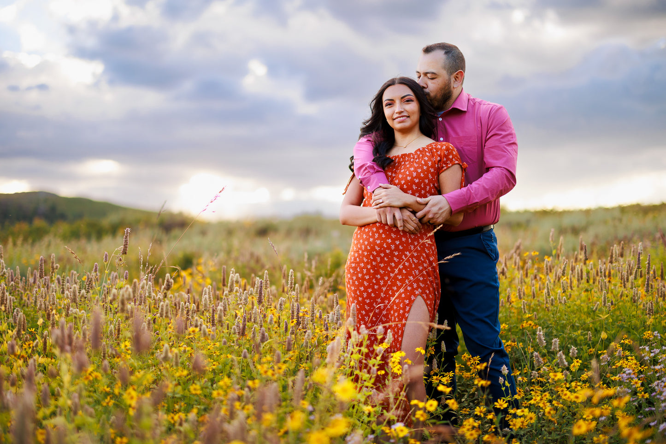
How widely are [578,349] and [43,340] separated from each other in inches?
191

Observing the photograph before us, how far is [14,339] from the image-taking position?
3389 mm

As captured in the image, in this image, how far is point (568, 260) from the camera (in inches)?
252

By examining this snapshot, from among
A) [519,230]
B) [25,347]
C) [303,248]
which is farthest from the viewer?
[519,230]

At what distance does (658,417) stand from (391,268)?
190cm

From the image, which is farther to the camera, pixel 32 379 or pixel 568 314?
pixel 568 314

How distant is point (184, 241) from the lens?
14.4 meters

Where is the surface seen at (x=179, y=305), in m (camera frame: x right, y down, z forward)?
(-1.29, 0.70, 3.86)

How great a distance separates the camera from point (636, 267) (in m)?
4.80

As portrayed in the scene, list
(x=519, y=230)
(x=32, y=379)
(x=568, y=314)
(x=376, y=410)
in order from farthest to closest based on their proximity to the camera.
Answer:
(x=519, y=230), (x=568, y=314), (x=376, y=410), (x=32, y=379)

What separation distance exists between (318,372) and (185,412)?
96 cm

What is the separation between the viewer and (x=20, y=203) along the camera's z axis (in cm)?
2134

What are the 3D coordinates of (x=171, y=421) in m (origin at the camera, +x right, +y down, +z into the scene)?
(-0.82, 1.01, 2.33)

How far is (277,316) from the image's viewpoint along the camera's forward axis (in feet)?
12.3

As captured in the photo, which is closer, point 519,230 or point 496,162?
point 496,162

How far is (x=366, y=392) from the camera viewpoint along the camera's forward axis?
2754 millimetres

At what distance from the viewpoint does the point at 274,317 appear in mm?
3658

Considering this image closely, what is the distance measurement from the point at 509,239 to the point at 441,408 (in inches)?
379

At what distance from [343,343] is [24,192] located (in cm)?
2348

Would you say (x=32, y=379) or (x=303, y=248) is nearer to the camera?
(x=32, y=379)

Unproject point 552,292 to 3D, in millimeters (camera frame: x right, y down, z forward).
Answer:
(2542, 817, 5332)

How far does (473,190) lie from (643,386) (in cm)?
238

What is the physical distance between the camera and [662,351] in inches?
166
